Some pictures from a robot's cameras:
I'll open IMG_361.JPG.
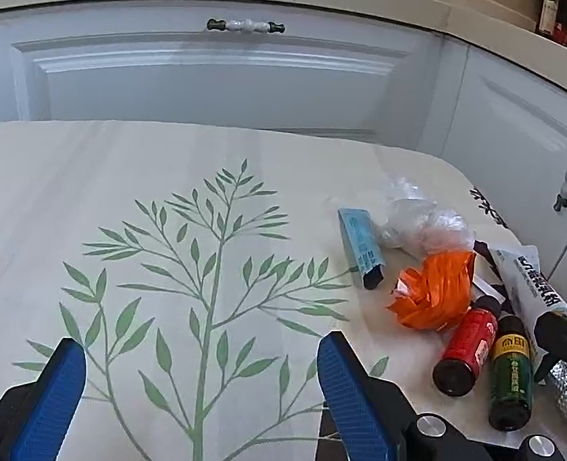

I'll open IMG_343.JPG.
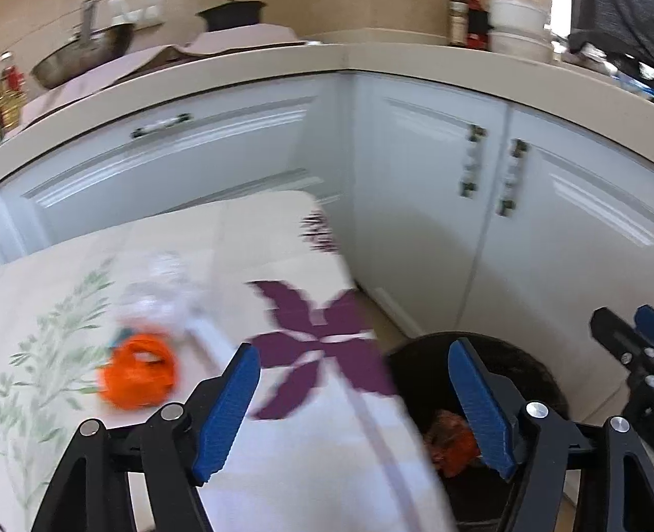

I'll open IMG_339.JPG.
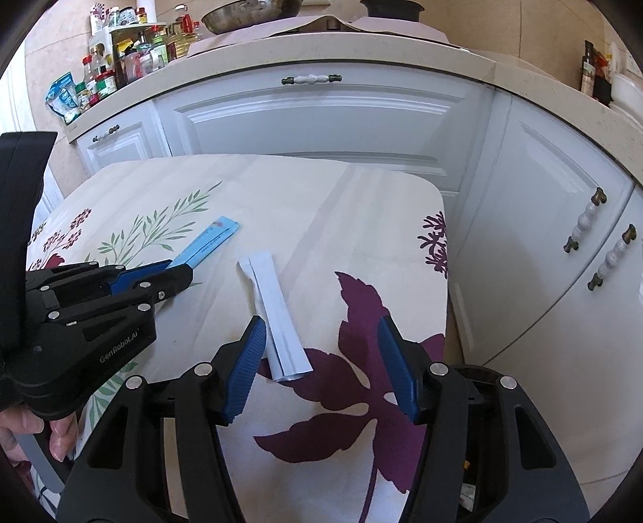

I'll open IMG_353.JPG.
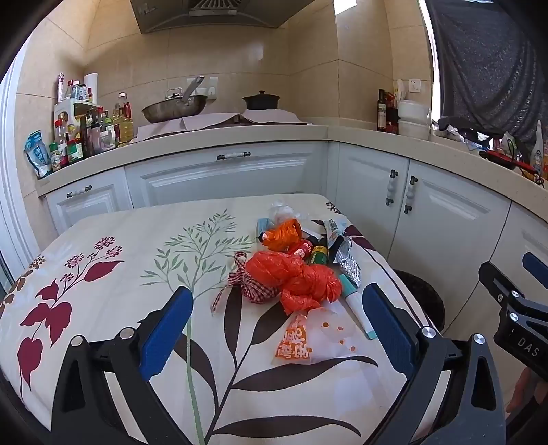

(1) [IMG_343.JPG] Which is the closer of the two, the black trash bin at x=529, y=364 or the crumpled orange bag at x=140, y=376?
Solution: The crumpled orange bag
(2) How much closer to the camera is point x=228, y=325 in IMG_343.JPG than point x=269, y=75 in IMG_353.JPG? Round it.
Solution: 85 cm
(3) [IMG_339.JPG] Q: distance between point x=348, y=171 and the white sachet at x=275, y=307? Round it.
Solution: 18 cm
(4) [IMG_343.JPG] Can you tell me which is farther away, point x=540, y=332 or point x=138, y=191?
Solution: Point x=138, y=191
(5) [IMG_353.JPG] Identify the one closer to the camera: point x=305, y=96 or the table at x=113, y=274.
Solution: The table at x=113, y=274
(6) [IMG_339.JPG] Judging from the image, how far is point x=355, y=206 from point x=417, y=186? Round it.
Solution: 8 cm
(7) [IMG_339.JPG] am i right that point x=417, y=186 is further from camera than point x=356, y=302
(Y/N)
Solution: Y
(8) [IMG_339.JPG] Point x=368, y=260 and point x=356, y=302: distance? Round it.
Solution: 4 cm
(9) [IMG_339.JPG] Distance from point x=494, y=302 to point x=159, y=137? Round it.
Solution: 92 cm
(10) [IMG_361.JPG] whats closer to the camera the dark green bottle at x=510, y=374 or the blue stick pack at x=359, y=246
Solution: The dark green bottle
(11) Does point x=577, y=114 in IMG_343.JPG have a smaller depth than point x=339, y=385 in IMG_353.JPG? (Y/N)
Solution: N
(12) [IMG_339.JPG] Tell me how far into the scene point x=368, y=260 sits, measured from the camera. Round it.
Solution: 17 cm
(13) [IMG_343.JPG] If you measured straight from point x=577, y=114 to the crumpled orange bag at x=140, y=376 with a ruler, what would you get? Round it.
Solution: 45 cm
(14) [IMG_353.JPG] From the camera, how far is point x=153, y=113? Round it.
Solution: 68 cm
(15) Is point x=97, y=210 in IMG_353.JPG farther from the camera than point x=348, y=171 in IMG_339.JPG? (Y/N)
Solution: Y
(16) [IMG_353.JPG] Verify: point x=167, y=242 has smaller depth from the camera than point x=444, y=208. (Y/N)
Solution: Y
